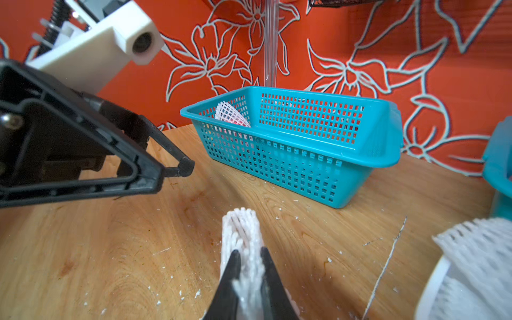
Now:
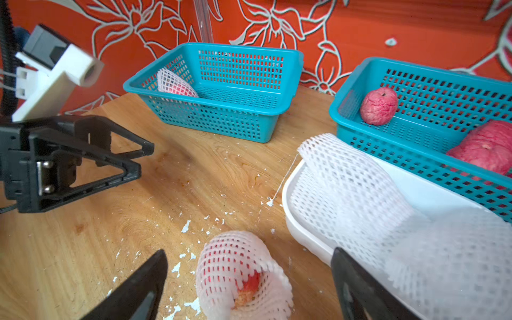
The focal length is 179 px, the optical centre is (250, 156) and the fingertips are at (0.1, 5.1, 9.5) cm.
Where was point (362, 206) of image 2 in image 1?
out of view
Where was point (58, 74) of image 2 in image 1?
[103, 29]
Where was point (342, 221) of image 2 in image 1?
out of view
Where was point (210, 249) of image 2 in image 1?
out of view
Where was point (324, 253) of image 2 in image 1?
out of view
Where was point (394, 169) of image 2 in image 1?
out of view
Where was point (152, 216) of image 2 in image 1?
[157, 282]
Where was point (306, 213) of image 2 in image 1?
out of view
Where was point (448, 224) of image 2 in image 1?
out of view
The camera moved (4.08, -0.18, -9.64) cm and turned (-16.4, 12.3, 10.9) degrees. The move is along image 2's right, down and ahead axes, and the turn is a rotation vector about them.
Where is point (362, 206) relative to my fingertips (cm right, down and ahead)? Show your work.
Match in image 1: out of view, so can't triangulate
Depth ~ 20.1 cm
Right of the camera ~ 12.6 cm
Down from the camera ~ 5.3 cm
From the fingertips = (right, down, depth) - fingertips = (12.6, 5.3, 20.1) - (0.1, 5.1, 9.5) = (12.5, 0.2, 10.6) cm
Between the fingers? no
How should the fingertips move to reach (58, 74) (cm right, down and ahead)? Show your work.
Match in image 1: (103, 29)
Lens distortion: small
Corrected for the turn = (103, 29) rotated by (16.4, -12.3, -10.9) degrees = (-103, -77)
Parallax in x = -103 - 58 = -161 px
Pixels from centre = -103 - 250 = -353 px
Depth = (focal length * move right - pixels from centre * move ahead) / parallax = (179 * 4.08 - (-353) * (-9.64)) / (-161) = (730.32 - 3402.92) / (-161) = -2672.6 / (-161) = 16.6 cm
Right of the camera ~ -17.8 cm
Down from the camera ~ -7.0 cm
From the fingertips = (right, down, depth) - fingertips = (-17.8, -7.0, 16.6) - (0.1, 5.1, 9.5) = (-17.9, -12.1, 7.1) cm
Between the fingers? no
